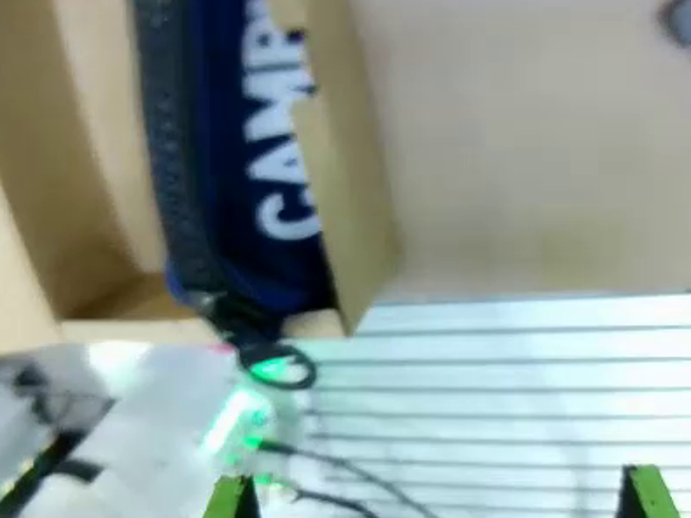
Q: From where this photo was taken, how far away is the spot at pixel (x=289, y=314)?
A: 27.6 cm
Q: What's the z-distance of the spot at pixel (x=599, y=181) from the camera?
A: 29.3 cm
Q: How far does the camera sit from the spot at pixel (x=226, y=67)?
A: 24.1 cm
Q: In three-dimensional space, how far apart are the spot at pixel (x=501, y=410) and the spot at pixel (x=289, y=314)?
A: 32.7 cm
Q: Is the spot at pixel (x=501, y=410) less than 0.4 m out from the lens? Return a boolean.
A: False
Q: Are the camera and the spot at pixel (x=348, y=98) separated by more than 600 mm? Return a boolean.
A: False
